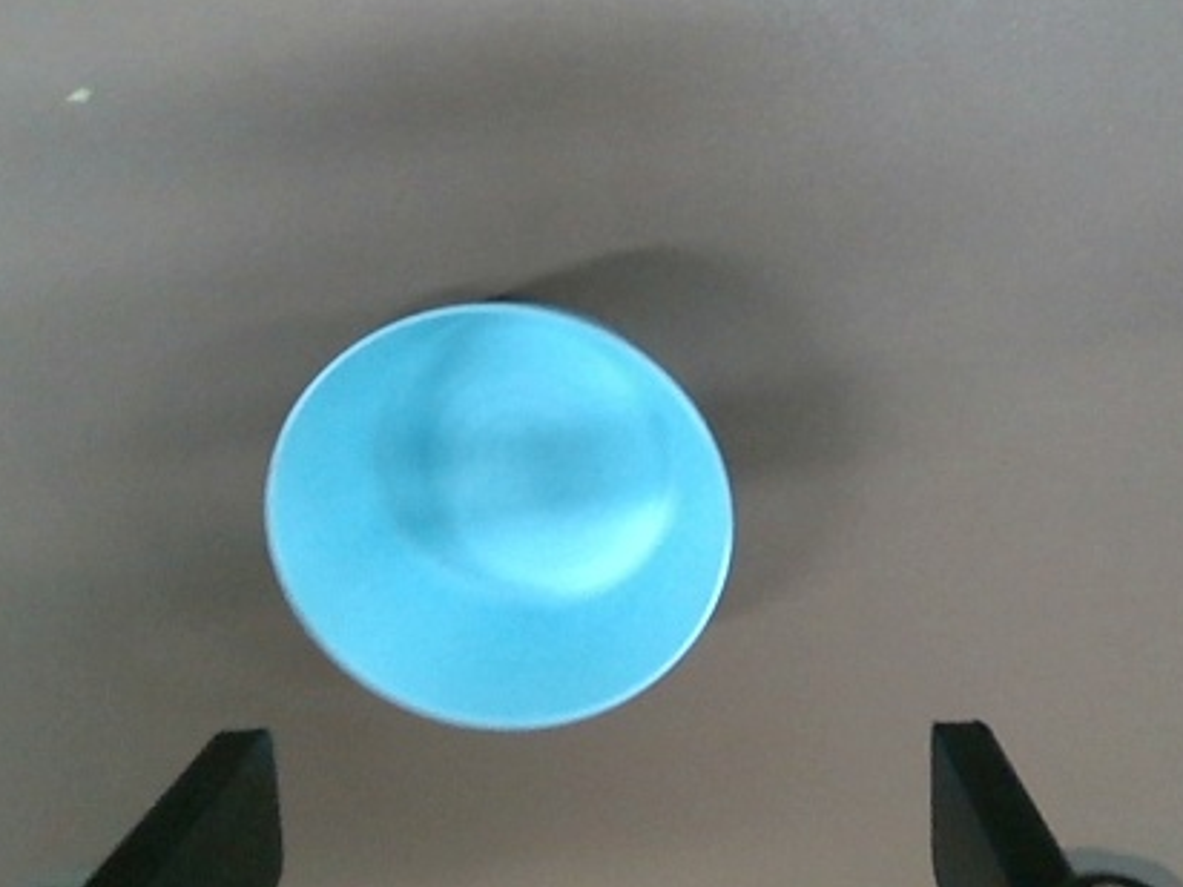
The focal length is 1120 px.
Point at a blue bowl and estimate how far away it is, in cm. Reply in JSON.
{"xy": [503, 523], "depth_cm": 33.4}
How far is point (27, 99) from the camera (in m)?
0.299
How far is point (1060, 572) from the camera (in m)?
0.336
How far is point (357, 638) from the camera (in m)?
0.307
